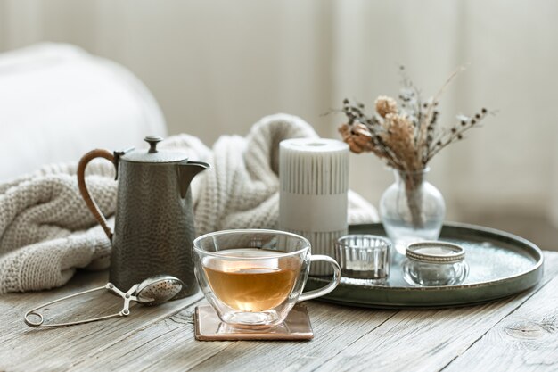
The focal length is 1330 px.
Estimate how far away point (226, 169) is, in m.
1.592
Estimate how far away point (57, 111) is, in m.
1.836
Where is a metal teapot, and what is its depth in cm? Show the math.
Location: (149, 214)
Endpoints: (145, 137), (176, 296)
Size in pixels = sqrt((176 - 145)**2 + (296 - 137)**2) = 162 px
Actual size ~ 17.1 cm
Distance from the camera = focal length * actual size / size in pixels = 1330 * 17.1 / 162 = 140.4 cm
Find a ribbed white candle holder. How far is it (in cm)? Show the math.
Location: (315, 194)
Endpoints: (309, 138), (322, 274)
Size in pixels = sqrt((322 - 309)**2 + (274 - 138)**2) = 137 px
Actual size ~ 15.1 cm
Distance from the camera = focal length * actual size / size in pixels = 1330 * 15.1 / 137 = 146.6 cm
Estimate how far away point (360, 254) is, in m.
1.446
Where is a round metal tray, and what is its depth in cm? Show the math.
Location: (480, 285)
Endpoints: (306, 287), (541, 257)
Size in pixels = sqrt((541 - 306)**2 + (287 - 257)**2) = 237 px
Actual size ~ 25.8 cm
Distance from the camera = focal length * actual size / size in pixels = 1330 * 25.8 / 237 = 144.8 cm
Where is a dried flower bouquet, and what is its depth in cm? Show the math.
Location: (405, 134)
Endpoints: (342, 125), (460, 139)
Size in pixels = sqrt((460 - 342)**2 + (139 - 125)**2) = 119 px
Actual size ~ 13.7 cm
Distance from the camera = focal length * actual size / size in pixels = 1330 * 13.7 / 119 = 153.1 cm
